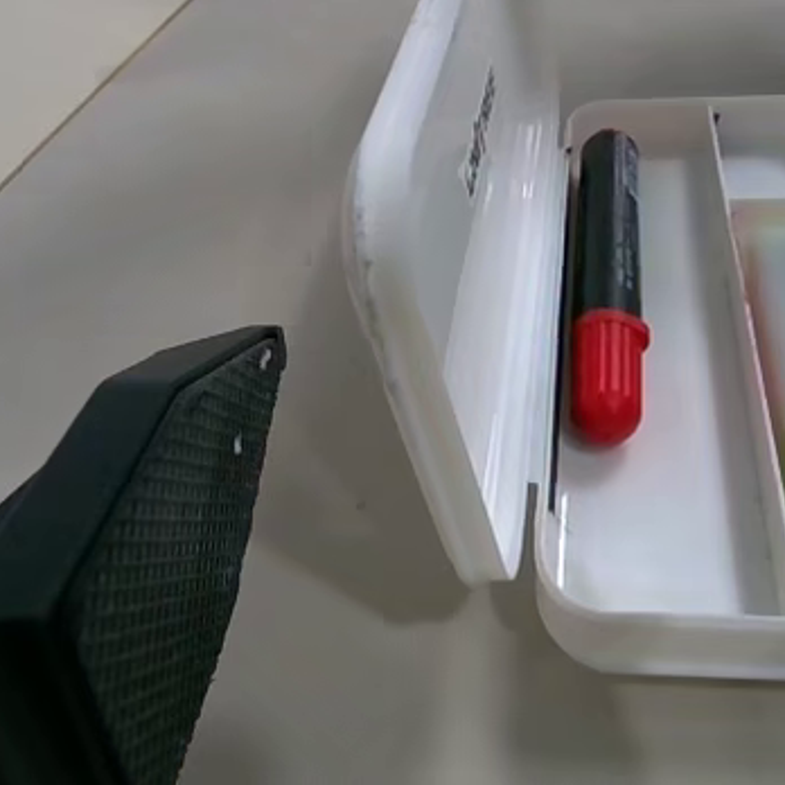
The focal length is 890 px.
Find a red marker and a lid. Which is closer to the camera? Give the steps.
Red marker: at (610, 334), depth ≈ 20.3 cm
Lid: at (461, 168), depth ≈ 14.7 cm
Compare the depths: 14.7 < 20.3
Closer: lid
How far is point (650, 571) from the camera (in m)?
0.173
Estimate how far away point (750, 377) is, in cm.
20.4
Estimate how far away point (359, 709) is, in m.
0.160
